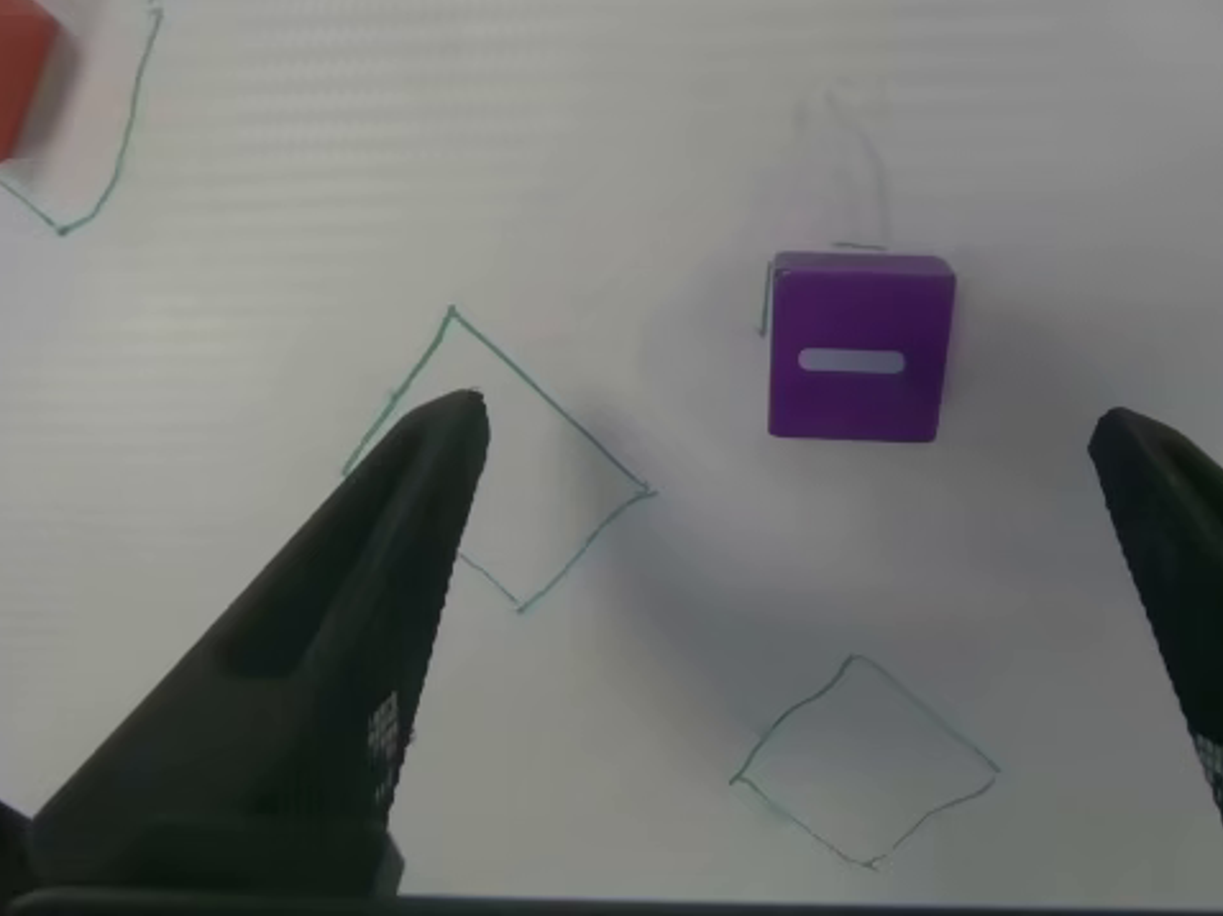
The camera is 15.0cm above the tabletop.
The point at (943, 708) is 0.0cm above the tabletop.
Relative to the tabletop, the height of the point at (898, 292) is 1.5cm.
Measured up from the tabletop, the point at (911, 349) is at 1.6cm.
